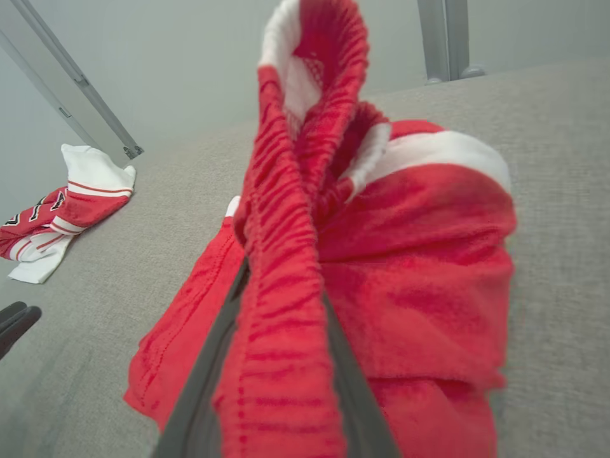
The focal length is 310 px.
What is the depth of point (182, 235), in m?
0.295
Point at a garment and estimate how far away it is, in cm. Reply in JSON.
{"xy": [33, 237], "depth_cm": 40.3}
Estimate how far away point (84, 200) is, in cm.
42.2
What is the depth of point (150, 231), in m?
0.329
